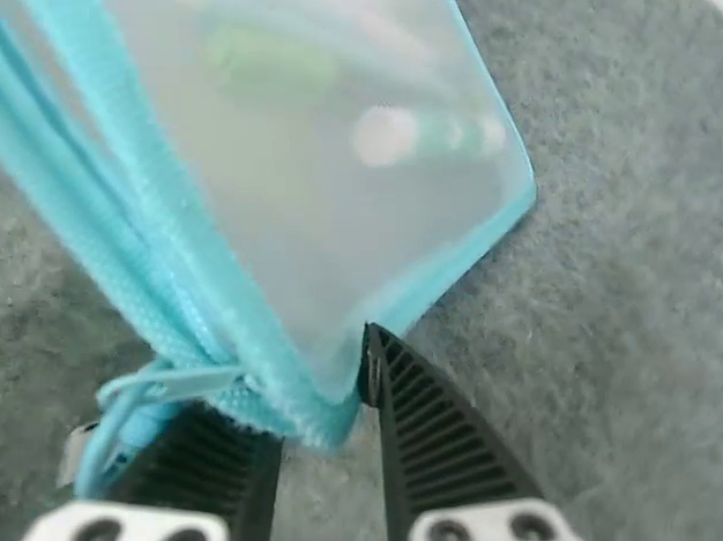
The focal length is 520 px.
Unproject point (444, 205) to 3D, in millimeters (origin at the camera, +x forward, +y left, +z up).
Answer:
(219, -35, 27)

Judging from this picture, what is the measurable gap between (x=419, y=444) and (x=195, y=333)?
0.05 m

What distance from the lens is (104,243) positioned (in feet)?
0.31

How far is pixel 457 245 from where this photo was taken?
21.9 centimetres

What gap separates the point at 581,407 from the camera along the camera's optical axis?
0.23 m

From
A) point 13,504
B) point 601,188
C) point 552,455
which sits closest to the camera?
point 13,504

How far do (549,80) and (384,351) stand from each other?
20.8 cm

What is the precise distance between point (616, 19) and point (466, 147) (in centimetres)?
12.8

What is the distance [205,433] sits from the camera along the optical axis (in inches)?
3.66

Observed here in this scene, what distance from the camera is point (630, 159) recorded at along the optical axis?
0.26 m

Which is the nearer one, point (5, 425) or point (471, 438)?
point (471, 438)

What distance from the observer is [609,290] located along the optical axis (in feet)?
0.80

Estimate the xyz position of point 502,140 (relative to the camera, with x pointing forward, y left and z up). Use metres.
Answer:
(0.253, -0.069, 0.064)

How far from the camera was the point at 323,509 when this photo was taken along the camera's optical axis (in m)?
0.20

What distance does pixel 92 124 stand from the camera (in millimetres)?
94

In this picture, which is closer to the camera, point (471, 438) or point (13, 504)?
point (471, 438)

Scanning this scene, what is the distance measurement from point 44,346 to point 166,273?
13.1cm
